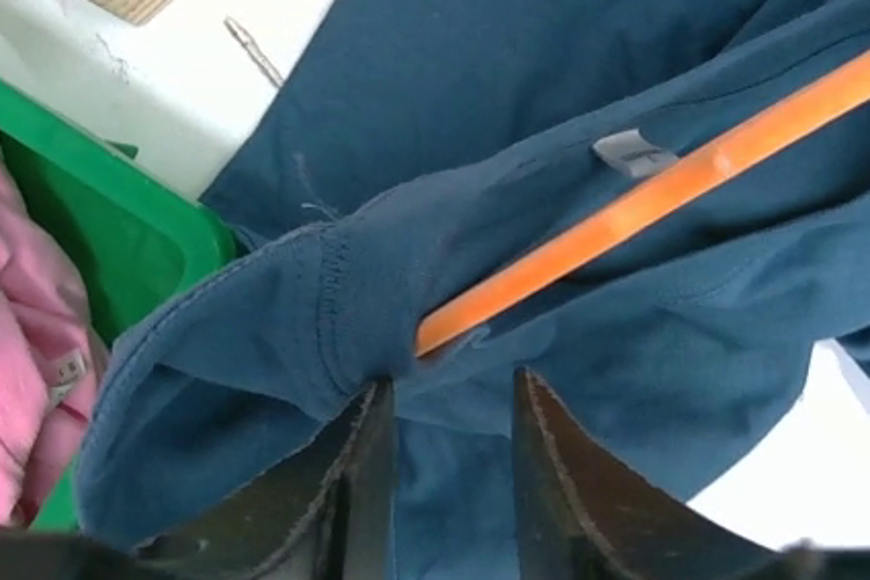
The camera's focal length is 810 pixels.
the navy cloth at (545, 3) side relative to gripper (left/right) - right
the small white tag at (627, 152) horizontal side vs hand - right
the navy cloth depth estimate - 27 centimetres
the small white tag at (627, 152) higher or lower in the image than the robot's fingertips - higher
